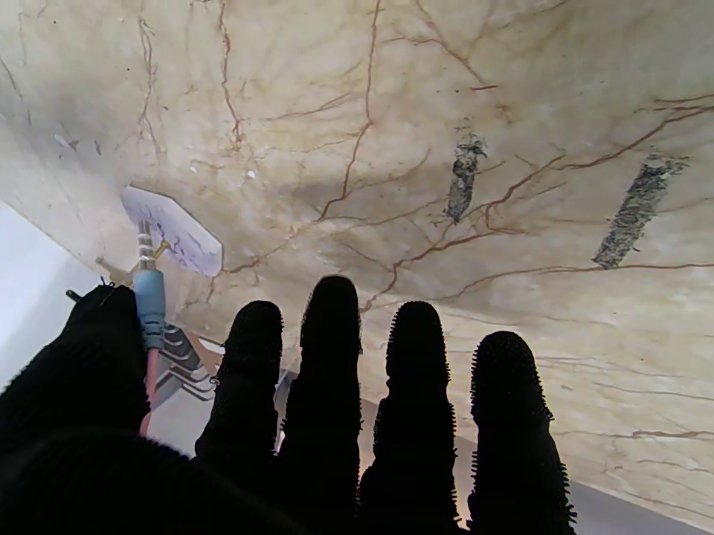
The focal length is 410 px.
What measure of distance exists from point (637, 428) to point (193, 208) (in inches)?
12.30

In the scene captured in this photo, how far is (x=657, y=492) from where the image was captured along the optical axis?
0.307 metres

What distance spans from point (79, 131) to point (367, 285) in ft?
0.762

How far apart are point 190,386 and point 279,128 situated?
2.191 feet

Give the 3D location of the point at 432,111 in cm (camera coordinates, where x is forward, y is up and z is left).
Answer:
(14.0, 5.2, -2.4)

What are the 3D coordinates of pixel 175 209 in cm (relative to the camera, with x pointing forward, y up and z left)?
(29.2, 4.4, 13.5)

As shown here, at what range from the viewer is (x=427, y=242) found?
0.198m

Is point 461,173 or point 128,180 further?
point 128,180

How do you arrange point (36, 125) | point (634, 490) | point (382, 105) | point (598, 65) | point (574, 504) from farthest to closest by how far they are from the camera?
1. point (574, 504)
2. point (634, 490)
3. point (36, 125)
4. point (382, 105)
5. point (598, 65)

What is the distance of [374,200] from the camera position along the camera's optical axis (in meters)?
0.191

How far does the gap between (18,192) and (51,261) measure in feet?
3.139

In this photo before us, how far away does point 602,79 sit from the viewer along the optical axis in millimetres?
112

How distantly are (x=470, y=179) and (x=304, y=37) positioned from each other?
77 millimetres

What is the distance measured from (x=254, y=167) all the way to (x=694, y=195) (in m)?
0.176

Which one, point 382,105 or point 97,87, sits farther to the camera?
point 97,87

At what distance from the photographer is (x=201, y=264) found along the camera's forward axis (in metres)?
0.335

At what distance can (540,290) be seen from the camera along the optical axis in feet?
0.617

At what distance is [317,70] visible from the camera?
14.7 cm

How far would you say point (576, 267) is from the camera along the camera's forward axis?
168 millimetres

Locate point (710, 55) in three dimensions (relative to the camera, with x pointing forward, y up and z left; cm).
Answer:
(9.9, 4.7, -7.8)

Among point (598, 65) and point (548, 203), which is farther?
point (548, 203)

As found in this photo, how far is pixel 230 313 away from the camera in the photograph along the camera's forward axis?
48.2cm

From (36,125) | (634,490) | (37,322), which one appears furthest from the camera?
(37,322)
